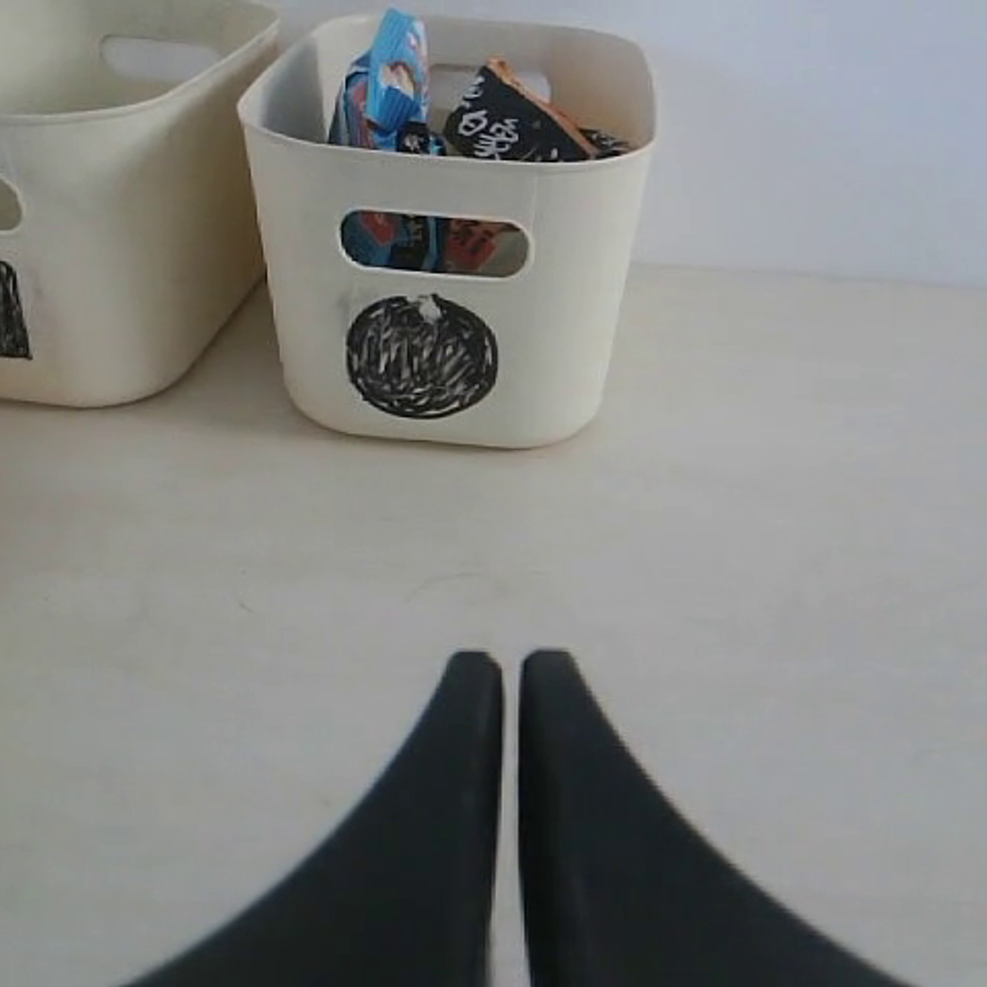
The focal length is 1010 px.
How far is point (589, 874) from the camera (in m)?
0.07
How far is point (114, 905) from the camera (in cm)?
28.5
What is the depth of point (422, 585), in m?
0.40
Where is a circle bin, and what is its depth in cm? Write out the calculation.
Location: (533, 330)
Opposite edges: (259, 214), (632, 245)
Span in pixels = √((632 − 259)² + (245 − 214)²) = 374 px
Real span ≈ 15.8 cm
Depth = focal length × real span ÷ span in pixels = 1010 × 15.8 ÷ 374 = 42.7 cm
